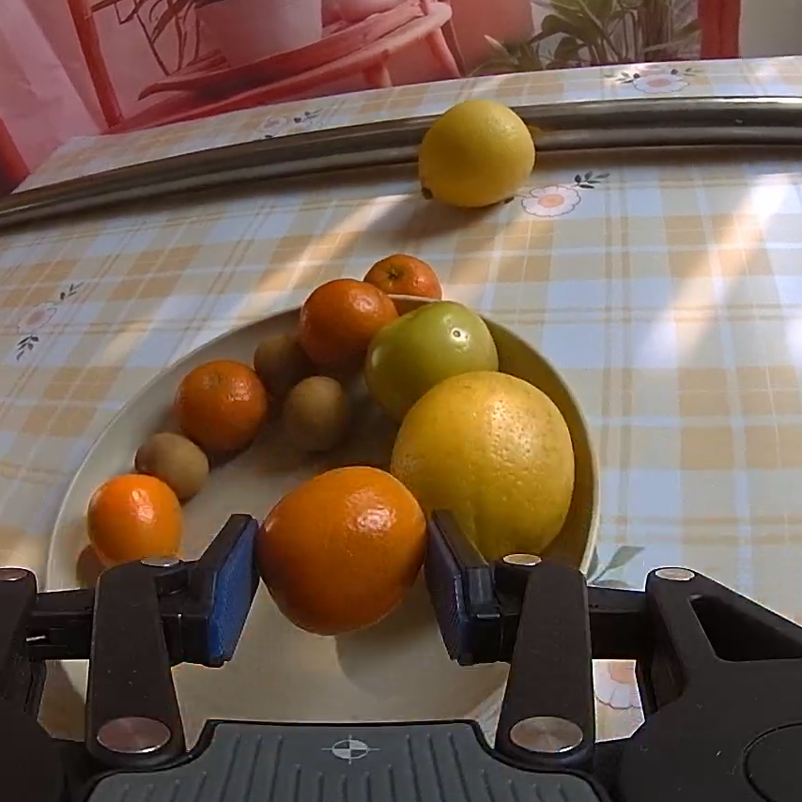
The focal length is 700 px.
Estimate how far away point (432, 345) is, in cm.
23.3
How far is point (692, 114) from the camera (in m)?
0.33
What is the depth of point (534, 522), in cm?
18.1
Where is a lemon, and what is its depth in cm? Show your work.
Location: (485, 444)
Opposite edges: (417, 402), (566, 513)
Apparent size = √((566 − 417)² + (513 − 402)²) = 186 px
Actual size ≈ 5.4 cm
Depth = focal length × actual size ÷ apparent size = 700 × 5.4 ÷ 186 = 20.3 cm
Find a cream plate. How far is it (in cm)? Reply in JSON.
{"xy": [386, 672], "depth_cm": 19.5}
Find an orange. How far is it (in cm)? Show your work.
Location: (339, 550)
Opposite edges: (269, 589), (420, 509)
Apparent size = √((420 − 269)² + (589 − 509)²) = 171 px
Actual size ≈ 3.3 cm
Depth = focal length × actual size ÷ apparent size = 700 × 3.3 ÷ 171 = 13.5 cm
